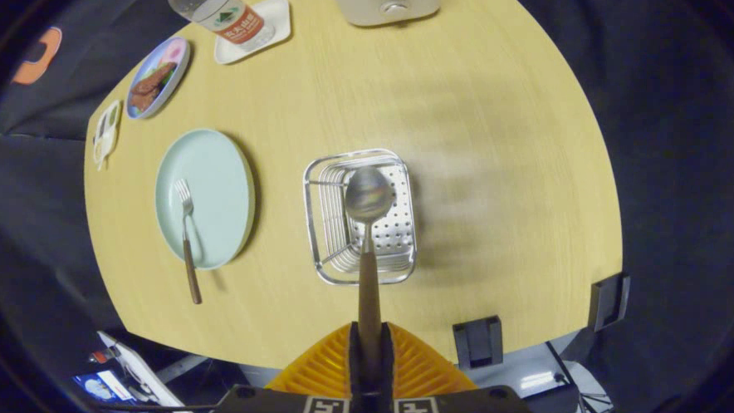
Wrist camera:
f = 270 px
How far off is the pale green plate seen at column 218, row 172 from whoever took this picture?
About 0.320 meters from the camera.
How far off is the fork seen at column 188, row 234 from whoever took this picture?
About 0.321 meters from the camera.
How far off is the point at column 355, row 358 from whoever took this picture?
About 0.096 meters from the camera.
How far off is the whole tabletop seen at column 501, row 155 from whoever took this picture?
About 0.254 meters from the camera.
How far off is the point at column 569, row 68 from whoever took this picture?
About 0.228 meters from the camera.
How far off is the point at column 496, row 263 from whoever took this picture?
About 0.257 meters from the camera.
